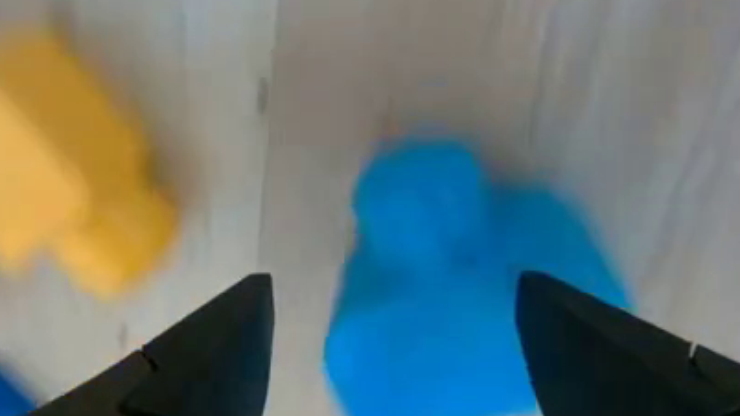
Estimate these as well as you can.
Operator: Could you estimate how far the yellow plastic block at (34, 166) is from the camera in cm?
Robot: 12.6 cm.
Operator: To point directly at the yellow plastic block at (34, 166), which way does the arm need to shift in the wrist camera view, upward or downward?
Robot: Up.
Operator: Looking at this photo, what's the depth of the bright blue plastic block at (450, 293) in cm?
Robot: 10.8 cm.
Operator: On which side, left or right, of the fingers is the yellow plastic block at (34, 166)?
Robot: Left.
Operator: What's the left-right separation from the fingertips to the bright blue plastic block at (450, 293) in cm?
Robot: 1.1 cm to the right.
